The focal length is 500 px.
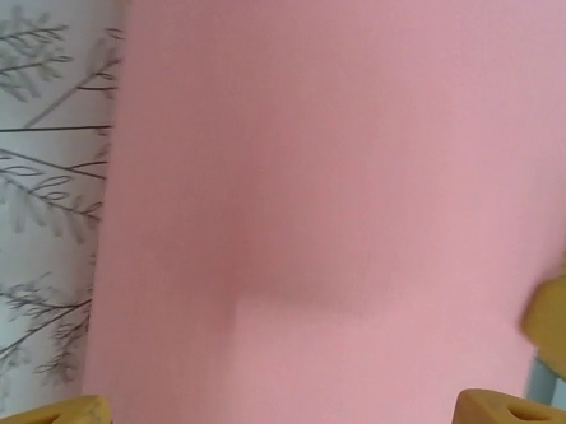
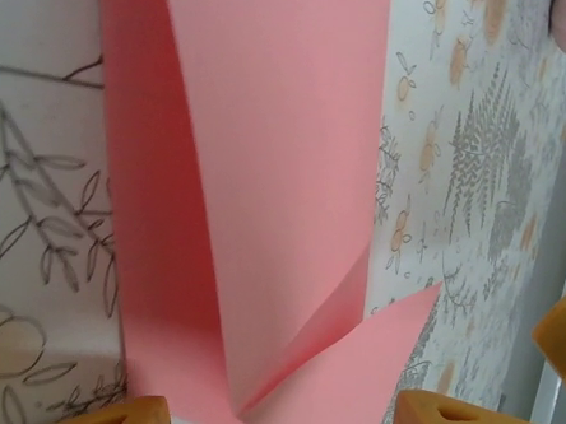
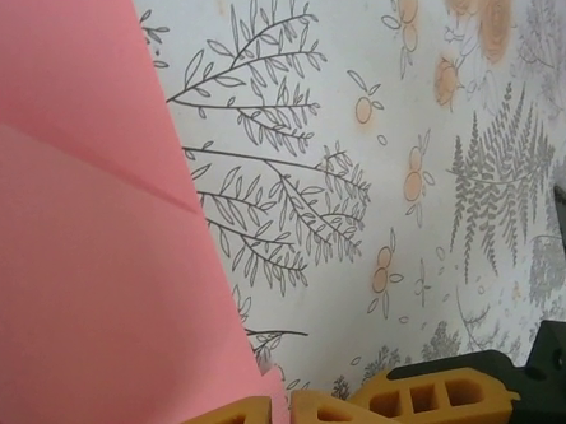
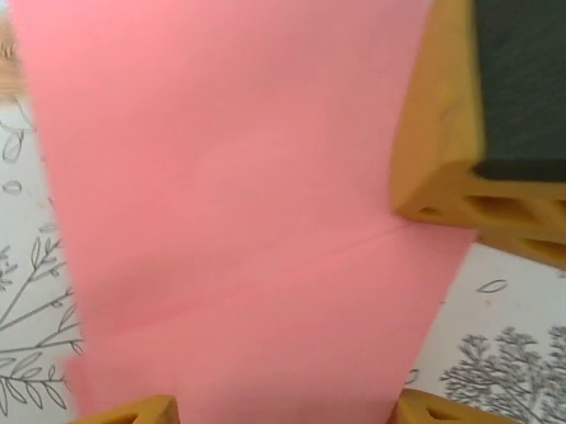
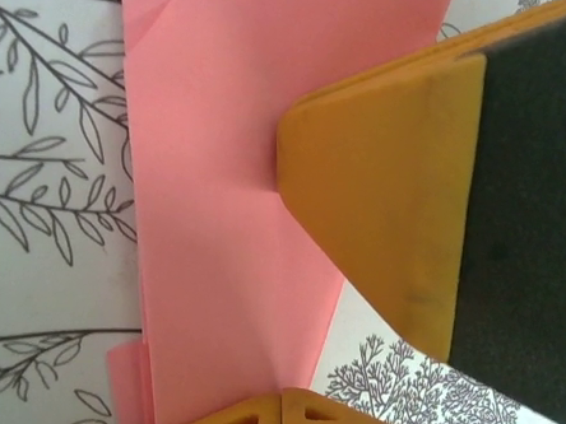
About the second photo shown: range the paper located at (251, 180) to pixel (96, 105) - 38 millimetres
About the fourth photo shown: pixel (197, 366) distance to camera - 123 millimetres
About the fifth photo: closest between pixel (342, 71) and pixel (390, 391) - pixel (342, 71)
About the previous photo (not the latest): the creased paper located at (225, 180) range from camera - 140 millimetres
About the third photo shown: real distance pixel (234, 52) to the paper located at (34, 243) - 60 millimetres
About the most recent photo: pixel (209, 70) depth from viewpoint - 74 millimetres
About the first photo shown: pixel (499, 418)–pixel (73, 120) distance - 108 millimetres
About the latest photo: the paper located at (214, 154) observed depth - 77 millimetres
